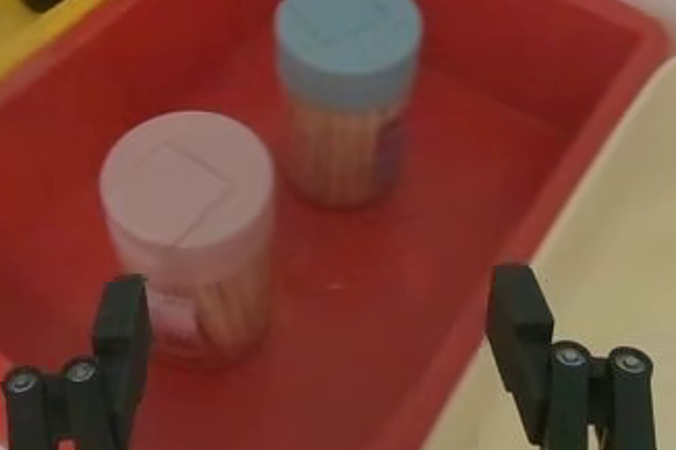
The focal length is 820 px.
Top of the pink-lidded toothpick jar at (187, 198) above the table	8.3 centimetres
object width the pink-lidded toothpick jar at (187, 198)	4.5 centimetres
